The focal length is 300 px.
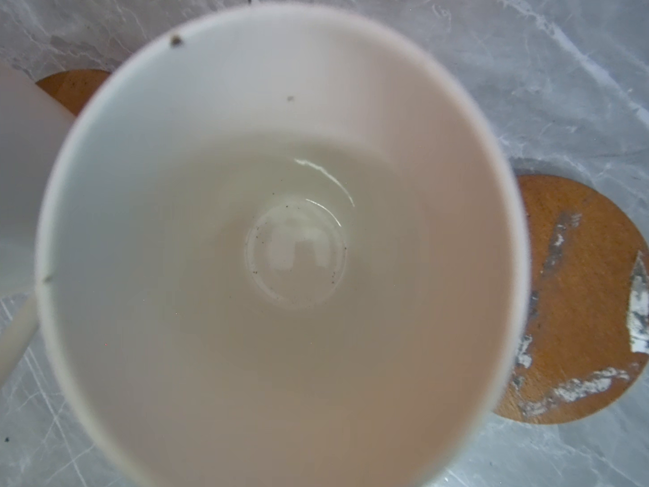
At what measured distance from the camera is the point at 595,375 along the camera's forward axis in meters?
0.16

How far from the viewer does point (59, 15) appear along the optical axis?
15.5cm

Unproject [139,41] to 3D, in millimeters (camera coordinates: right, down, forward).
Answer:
(-105, -107, 157)

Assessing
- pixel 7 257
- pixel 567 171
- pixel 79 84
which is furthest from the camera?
pixel 567 171

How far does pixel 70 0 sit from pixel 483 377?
0.25m

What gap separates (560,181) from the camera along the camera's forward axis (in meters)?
0.16

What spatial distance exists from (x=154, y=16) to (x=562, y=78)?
22.1cm

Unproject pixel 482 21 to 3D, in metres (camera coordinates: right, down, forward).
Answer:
(0.082, -0.109, 0.168)

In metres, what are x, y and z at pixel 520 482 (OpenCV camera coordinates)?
(0.097, 0.112, 0.165)

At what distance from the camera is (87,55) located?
155 millimetres

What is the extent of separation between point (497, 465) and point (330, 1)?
24.3 cm

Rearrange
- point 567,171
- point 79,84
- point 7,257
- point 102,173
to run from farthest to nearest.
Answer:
point 567,171, point 79,84, point 7,257, point 102,173

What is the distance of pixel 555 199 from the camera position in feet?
0.51

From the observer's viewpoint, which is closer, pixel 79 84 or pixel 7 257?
pixel 7 257

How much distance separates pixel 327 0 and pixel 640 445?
26.5cm

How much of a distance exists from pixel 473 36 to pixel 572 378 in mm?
166

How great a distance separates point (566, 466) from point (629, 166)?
144 millimetres

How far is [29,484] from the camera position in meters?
0.15

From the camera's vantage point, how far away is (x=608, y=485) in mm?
168

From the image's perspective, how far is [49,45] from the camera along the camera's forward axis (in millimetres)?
154

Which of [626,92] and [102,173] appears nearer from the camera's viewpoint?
[102,173]

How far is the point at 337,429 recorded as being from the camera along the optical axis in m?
0.07
